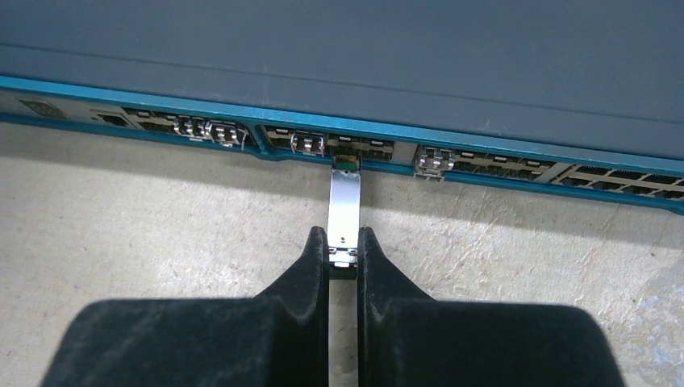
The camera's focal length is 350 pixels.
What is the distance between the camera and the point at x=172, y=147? 18.4 cm
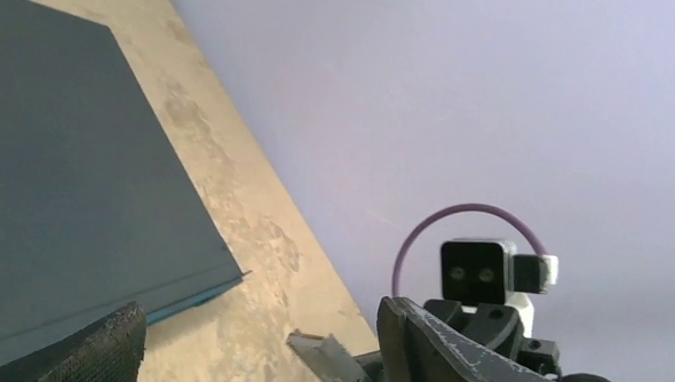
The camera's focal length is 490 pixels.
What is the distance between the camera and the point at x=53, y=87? 36.8 cm
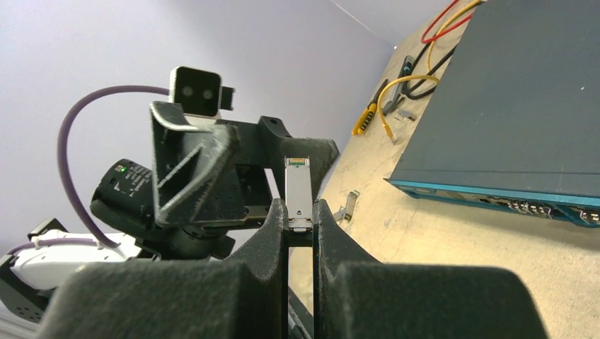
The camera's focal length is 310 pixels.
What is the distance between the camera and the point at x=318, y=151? 20.2 cm
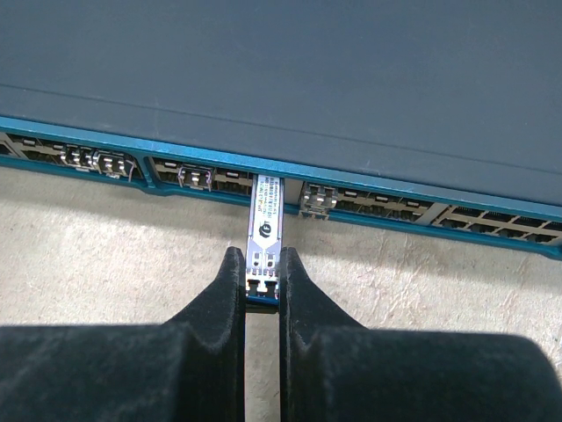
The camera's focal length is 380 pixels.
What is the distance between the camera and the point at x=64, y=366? 3.3 cm
